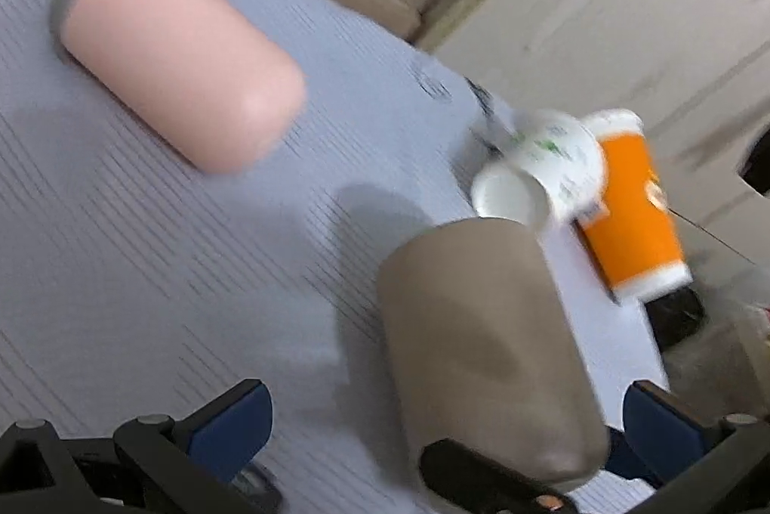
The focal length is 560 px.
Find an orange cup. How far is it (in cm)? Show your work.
Position in the image: (630, 235)
Edge pixels: (591, 115), (651, 300)
Apparent size = sqrt((651 - 591)^2 + (300 - 115)^2) = 194 px
Real size: about 14.3 cm
Distance from the camera = focal length * real size / apparent size = 560 * 14.3 / 194 = 41.3 cm
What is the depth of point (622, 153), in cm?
39.6
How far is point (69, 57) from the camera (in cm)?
19.8
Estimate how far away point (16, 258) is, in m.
0.15
